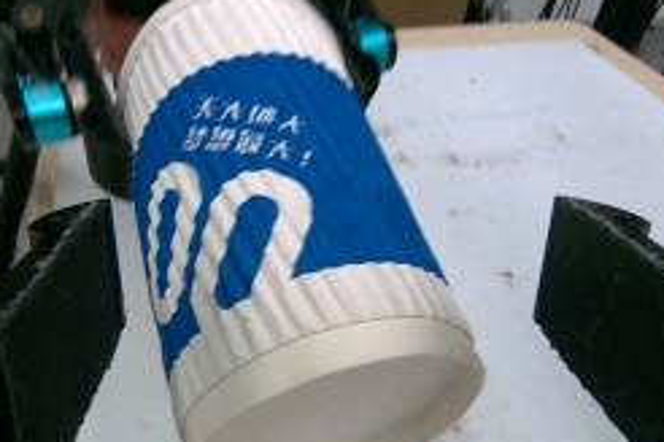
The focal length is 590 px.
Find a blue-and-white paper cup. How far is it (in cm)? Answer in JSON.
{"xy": [325, 367], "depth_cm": 8.7}
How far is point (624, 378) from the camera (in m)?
0.082
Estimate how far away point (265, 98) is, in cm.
11.2
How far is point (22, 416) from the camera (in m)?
0.064
